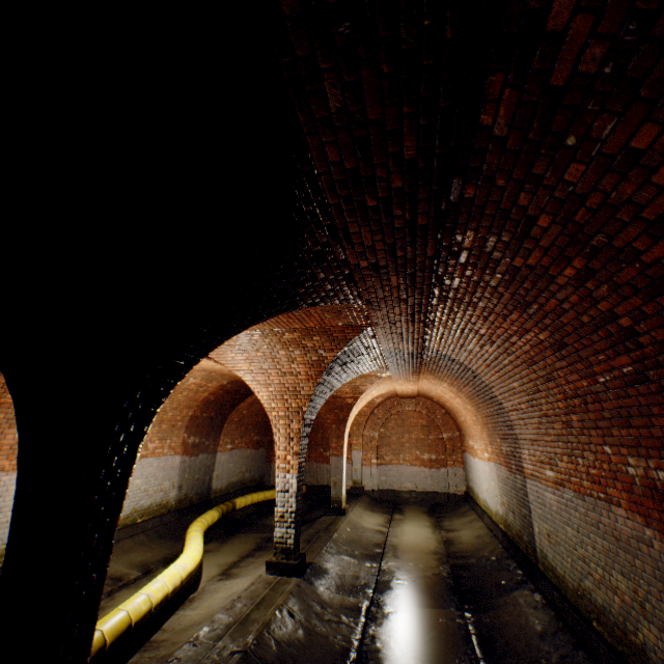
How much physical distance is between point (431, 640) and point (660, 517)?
162 inches

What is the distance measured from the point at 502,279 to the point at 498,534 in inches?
333

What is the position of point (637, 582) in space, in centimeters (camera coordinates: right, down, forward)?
(316, 259, 343)

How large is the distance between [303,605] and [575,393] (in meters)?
5.38

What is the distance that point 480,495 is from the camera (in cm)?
1141

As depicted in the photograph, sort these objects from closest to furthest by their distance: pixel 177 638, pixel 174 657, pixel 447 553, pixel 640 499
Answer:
pixel 640 499 → pixel 174 657 → pixel 177 638 → pixel 447 553

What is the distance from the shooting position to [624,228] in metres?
2.07

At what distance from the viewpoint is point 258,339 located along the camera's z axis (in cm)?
625

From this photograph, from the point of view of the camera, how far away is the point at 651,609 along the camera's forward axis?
3258mm

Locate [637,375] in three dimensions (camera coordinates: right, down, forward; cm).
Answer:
(264, 37, 286)

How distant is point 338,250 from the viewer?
326 centimetres

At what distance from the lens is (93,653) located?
3914 millimetres

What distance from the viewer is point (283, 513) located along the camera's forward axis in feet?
22.2

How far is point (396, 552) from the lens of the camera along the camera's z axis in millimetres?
9047

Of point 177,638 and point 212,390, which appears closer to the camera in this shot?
point 177,638

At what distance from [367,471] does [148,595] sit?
11.8m

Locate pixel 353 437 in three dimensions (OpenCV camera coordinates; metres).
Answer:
(1.02, 5.07, 15.97)

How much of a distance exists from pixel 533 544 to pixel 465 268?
6205mm

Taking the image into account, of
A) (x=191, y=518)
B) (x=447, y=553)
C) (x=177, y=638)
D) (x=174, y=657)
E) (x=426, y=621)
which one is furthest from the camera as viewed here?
(x=191, y=518)

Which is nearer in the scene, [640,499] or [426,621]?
[640,499]

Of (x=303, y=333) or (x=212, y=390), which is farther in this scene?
(x=212, y=390)

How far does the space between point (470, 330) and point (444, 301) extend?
3.19 ft

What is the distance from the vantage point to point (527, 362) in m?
4.64
